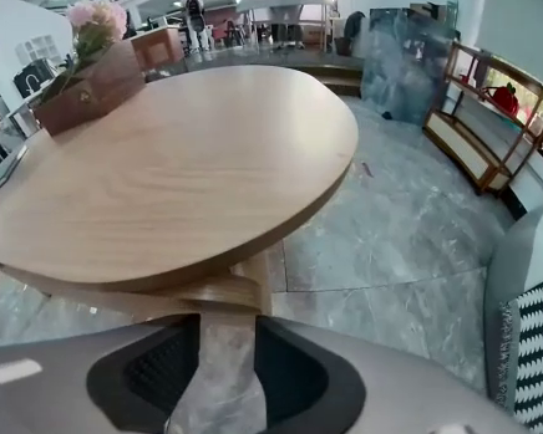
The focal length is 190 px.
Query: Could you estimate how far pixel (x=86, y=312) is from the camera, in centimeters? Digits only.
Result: 37.6
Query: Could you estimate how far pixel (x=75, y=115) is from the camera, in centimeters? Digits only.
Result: 19.7
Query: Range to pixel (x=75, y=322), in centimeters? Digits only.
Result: 34.6
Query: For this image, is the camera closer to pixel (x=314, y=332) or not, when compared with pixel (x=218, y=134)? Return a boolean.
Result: True
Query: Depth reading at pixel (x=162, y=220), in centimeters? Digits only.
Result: 8.3
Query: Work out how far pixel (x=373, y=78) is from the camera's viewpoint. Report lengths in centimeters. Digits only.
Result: 130.9
